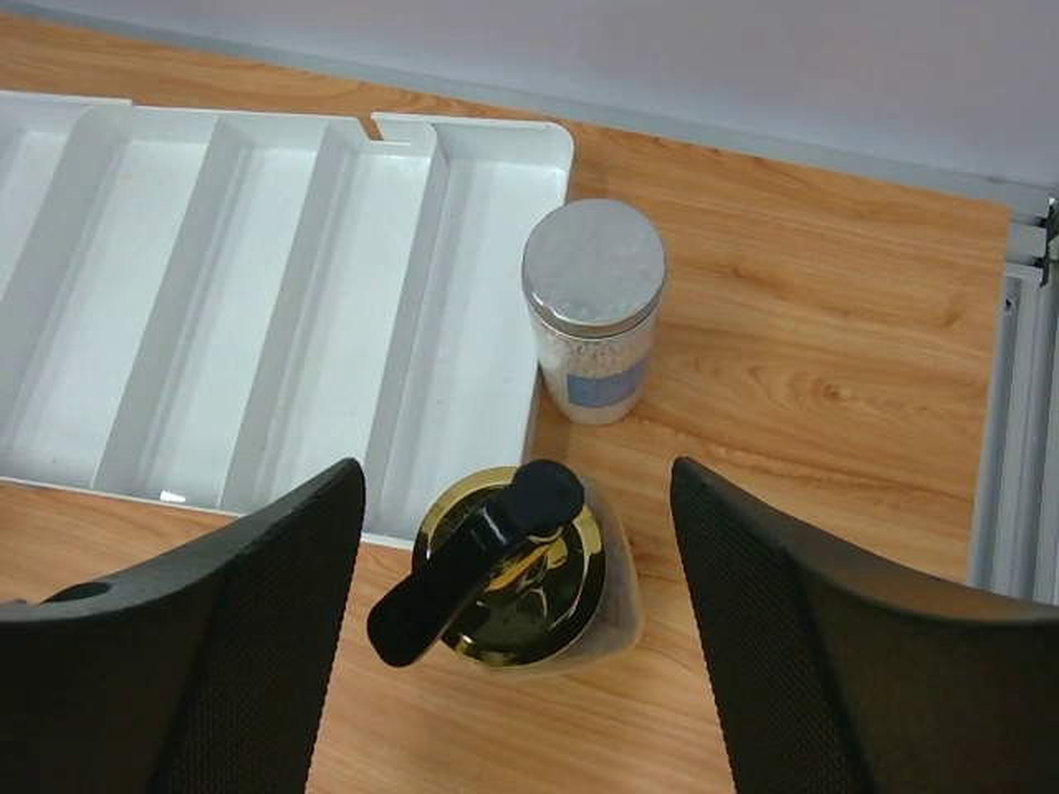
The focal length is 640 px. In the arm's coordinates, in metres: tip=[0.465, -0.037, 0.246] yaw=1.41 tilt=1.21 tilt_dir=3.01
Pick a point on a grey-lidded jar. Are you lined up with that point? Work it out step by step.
Grey-lidded jar: pixel (593, 263)
Where the gripper would land if it went straight down: (553, 566)
Offset right in the image ≈ 0.023 m
Offset up in the image ≈ 0.102 m
Image right, in the arm's axes = (cos(yaw), sin(yaw)) = (cos(1.41), sin(1.41)) = (0.160, 0.987)
Image up, in the arm's axes = (-sin(yaw), cos(yaw)) = (-0.987, 0.160)
Move = offset right * image right + offset up * image up = 0.023 * (0.160, 0.987) + 0.102 * (-0.987, 0.160) = (-0.097, 0.039) m
Goal = tip + move = (0.465, -0.037) + (-0.097, 0.039) = (0.368, 0.002) m
Distance to move = sqrt((-0.097)^2 + 0.039^2) = 0.105 m
Lined up (within 0.02 m)? 0.105 >= 0.02, so no
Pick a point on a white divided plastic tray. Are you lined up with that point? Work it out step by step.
White divided plastic tray: pixel (252, 298)
Where the gripper would land if it went straight down: (553, 566)
Offset right in the image ≈ -0.198 m
Offset up in the image ≈ 0.175 m
Image right, in the arm's axes = (cos(yaw), sin(yaw)) = (cos(1.41), sin(1.41)) = (0.160, 0.987)
Image up, in the arm's axes = (-sin(yaw), cos(yaw)) = (-0.987, 0.160)
Move = offset right * image right + offset up * image up = -0.198 * (0.160, 0.987) + 0.175 * (-0.987, 0.160) = (-0.204, -0.167) m
Goal = tip + move = (0.465, -0.037) + (-0.204, -0.167) = (0.261, -0.204) m
Distance to move = sqrt((-0.204)^2 + (-0.167)^2) = 0.264 m
Lined up (within 0.02 m)? 0.264 >= 0.02, so no
